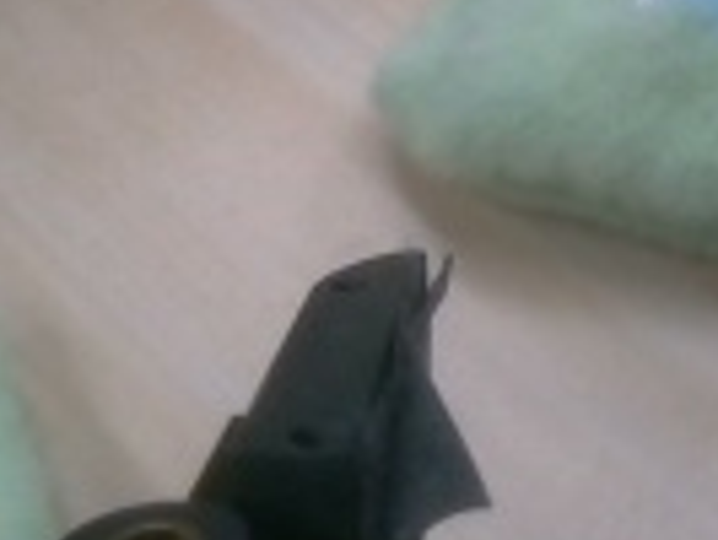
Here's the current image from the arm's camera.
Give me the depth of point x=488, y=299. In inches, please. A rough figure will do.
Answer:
approx. 7 inches
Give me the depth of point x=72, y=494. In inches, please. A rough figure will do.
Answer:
approx. 7 inches
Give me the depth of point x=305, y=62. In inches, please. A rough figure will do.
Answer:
approx. 8 inches
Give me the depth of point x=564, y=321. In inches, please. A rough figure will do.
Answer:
approx. 7 inches
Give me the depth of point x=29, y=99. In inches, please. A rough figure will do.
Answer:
approx. 8 inches
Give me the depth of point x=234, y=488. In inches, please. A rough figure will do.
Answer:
approx. 3 inches
